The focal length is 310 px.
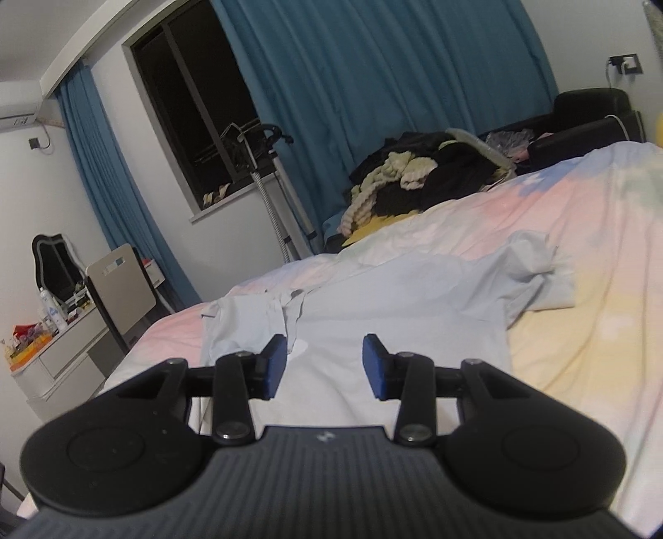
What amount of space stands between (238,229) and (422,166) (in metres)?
1.126

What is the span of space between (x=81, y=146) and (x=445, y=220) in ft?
7.445

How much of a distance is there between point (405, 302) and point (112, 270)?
4.160 ft

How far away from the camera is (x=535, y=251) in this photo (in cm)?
27.2

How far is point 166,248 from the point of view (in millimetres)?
1857

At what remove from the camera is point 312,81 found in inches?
53.54

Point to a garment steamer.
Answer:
[265, 186]

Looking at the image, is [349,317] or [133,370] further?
[133,370]

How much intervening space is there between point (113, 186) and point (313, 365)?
2009mm

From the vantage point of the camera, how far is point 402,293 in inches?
15.81

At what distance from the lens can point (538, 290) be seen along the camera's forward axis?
0.876 feet

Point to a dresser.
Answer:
[54,344]

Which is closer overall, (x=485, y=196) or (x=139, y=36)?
(x=485, y=196)

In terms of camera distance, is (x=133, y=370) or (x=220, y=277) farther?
(x=220, y=277)

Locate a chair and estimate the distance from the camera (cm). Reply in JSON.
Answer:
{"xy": [120, 290], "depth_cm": 115.1}

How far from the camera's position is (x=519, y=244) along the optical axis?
28.6cm

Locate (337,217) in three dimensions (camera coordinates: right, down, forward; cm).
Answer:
(6.5, -24.9, 148.2)

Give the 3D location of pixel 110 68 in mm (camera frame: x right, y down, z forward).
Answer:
(-1478, -1383, 1401)

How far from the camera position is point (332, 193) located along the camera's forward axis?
158.2 cm

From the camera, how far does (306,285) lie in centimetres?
59.0
